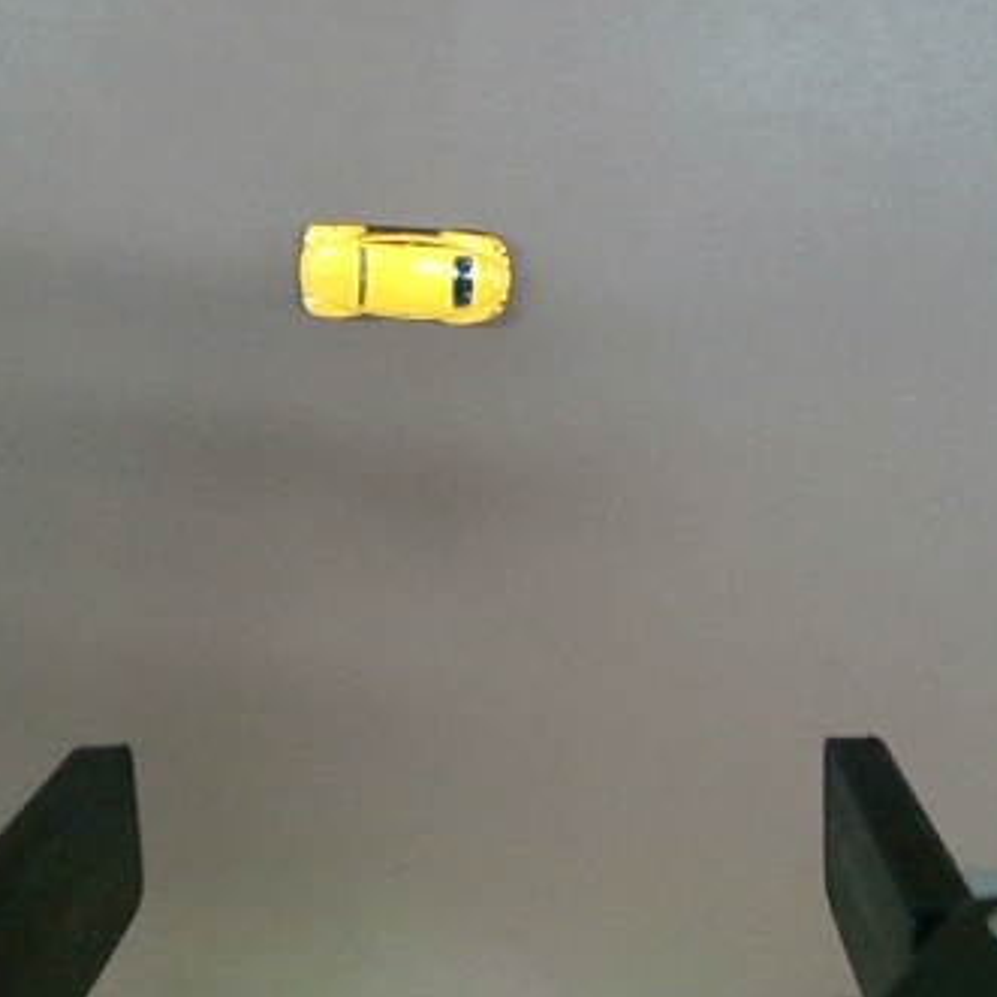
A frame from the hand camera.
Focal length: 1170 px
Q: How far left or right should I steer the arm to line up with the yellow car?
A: 4 centimetres left.
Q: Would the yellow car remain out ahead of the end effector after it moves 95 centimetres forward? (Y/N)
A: N.
